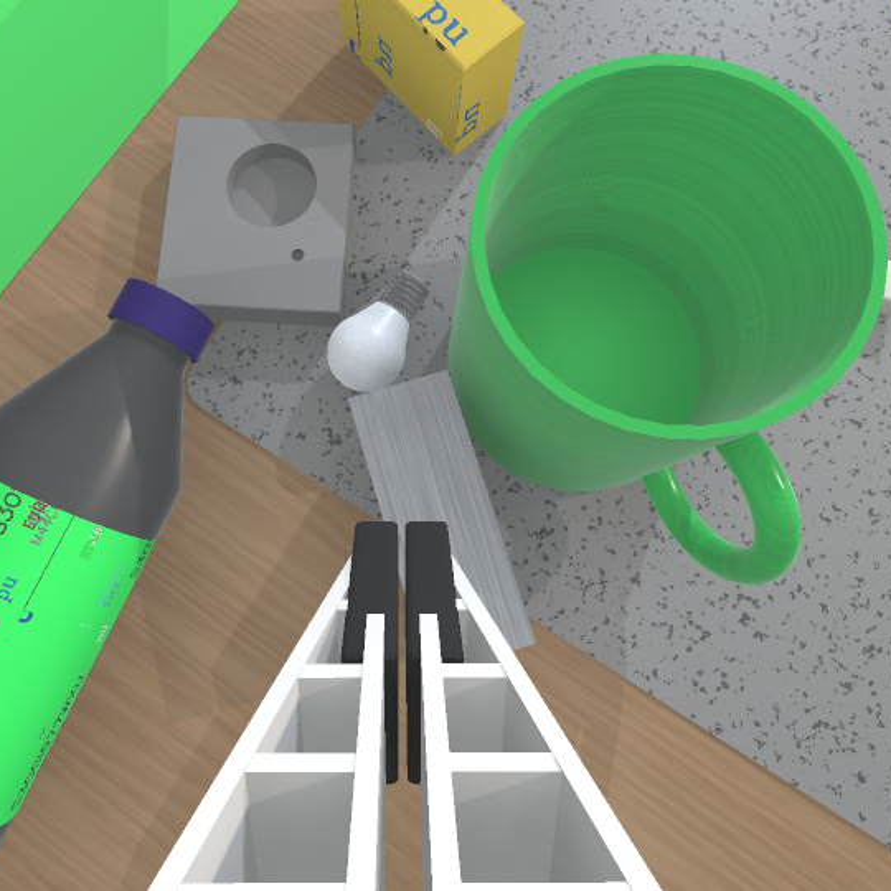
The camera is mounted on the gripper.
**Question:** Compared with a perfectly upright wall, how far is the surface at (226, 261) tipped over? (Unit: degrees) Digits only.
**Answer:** 90

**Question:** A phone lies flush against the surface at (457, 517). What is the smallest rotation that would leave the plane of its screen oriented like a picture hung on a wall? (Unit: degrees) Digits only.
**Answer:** 90

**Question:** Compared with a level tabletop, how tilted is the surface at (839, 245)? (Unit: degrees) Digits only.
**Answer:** 90

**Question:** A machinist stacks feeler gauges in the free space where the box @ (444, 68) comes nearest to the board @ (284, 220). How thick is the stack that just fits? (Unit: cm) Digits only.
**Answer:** 2.5

